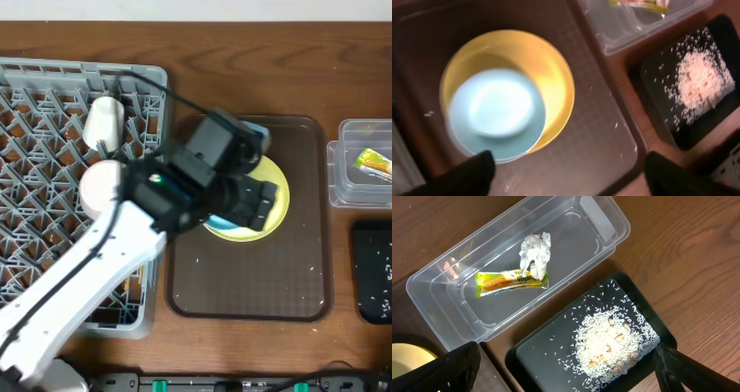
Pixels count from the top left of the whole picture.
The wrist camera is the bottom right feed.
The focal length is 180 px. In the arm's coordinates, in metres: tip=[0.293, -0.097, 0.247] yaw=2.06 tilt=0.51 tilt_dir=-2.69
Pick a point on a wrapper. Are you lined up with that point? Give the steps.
Wrapper: at (509, 280)
Where the gripper would land: (562, 321)
Gap right in the image ≈ -0.097 m
Gap up in the image ≈ 0.075 m
Image right, in the arm's axes = (cos(yaw), sin(yaw)) = (cos(2.06), sin(2.06)) = (-0.470, 0.883)
Image up, in the arm's axes = (-sin(yaw), cos(yaw)) = (-0.883, -0.470)
Move = gap right × image right + gap up × image up = -0.097 × (-0.470, 0.883) + 0.075 × (-0.883, -0.470) = (-0.021, -0.121) m
Goal = tip + move = (0.293, -0.097) + (-0.021, -0.121) = (0.272, -0.218) m
Length of the move = √((-0.021)² + (-0.121)²) = 0.123 m
Lined up (within 0.02 m)? 0.123 ≥ 0.02, so no
